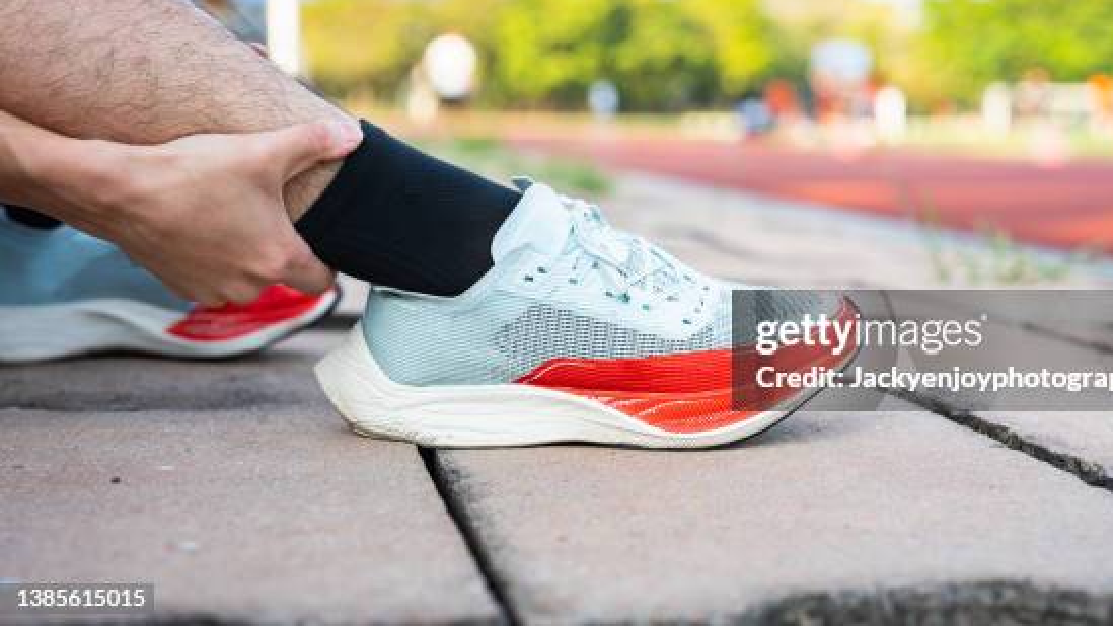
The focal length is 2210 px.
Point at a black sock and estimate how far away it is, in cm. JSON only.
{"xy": [406, 219], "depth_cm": 118.9}
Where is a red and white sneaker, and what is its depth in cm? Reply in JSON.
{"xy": [564, 347], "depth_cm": 121.2}
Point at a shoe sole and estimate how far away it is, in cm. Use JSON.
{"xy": [501, 410], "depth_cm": 121.1}
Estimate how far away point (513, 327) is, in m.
1.211
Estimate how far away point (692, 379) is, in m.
1.209
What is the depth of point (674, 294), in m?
1.230
